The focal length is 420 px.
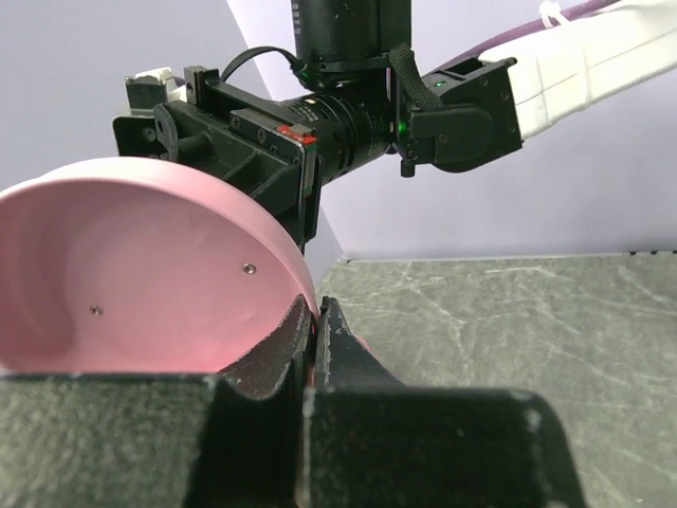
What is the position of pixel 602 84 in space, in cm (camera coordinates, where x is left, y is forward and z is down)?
(-17.6, 27.2, -11.5)

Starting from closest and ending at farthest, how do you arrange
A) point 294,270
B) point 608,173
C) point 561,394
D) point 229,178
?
1. point 294,270
2. point 229,178
3. point 561,394
4. point 608,173

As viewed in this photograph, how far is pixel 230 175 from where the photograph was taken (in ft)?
0.616

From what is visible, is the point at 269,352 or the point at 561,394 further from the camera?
the point at 561,394

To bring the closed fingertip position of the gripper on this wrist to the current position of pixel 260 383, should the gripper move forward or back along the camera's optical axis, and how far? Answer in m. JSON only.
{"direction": "back", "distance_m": 0.075}

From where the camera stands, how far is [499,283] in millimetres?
776

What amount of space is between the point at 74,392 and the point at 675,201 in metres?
0.867

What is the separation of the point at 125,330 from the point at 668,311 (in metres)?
0.710

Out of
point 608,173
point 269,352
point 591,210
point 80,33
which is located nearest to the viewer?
point 269,352

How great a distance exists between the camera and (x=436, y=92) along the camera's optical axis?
0.264 m

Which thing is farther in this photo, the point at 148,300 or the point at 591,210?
the point at 591,210

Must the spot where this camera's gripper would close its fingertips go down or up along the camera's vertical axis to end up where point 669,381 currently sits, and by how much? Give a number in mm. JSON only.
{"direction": "down", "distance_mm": 139}

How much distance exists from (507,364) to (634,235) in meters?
0.358

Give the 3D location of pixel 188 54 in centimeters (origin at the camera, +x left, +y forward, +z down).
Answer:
(26.6, 73.6, -36.2)

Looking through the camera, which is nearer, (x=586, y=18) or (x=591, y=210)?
(x=586, y=18)

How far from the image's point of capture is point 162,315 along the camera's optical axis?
0.164 meters

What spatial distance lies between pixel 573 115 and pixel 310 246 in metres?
0.601

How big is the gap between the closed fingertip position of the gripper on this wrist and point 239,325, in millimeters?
38

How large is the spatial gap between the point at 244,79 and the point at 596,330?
0.785m

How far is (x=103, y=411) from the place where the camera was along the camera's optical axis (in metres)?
0.033

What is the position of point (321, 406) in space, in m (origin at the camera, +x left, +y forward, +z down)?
(0.001, 0.034, 0.012)

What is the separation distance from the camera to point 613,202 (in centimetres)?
71.6

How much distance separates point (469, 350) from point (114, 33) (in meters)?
0.750

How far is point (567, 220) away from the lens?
0.773m

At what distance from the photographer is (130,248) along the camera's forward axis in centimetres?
15.1

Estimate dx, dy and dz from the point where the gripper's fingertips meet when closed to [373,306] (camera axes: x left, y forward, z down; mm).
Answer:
(-83, 714, 86)

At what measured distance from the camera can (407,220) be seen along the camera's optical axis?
942 millimetres
